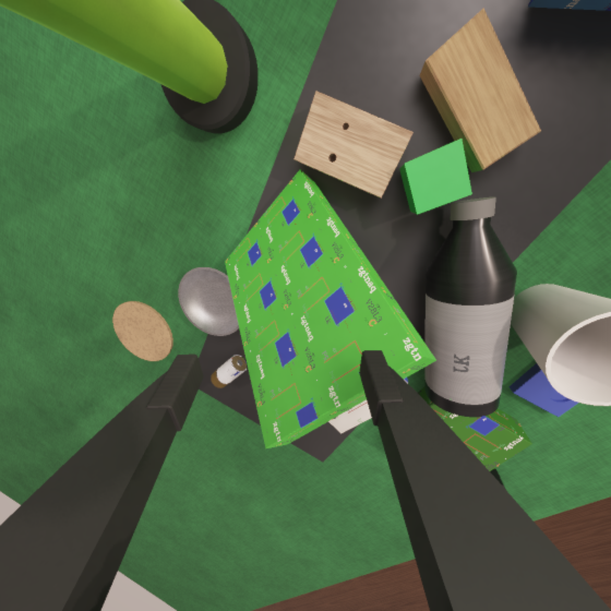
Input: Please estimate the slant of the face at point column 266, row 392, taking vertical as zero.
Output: 44 degrees
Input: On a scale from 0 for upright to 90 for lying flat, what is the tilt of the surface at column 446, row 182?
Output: 90 degrees
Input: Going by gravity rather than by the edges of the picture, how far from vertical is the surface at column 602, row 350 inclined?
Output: 8 degrees
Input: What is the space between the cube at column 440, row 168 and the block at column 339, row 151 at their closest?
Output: 0.4 cm
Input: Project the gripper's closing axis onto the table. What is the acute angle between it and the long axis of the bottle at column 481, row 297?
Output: 81 degrees
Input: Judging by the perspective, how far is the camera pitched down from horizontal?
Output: 64 degrees
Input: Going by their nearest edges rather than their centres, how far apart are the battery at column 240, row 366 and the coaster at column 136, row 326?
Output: 7.7 cm
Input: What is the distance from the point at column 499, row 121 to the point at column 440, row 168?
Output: 4.9 cm
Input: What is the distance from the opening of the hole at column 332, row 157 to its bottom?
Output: 1.1 cm
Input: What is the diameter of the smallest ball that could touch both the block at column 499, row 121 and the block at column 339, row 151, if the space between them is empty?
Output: 2.8 cm
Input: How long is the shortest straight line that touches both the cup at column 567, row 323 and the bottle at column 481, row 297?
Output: 1.1 cm
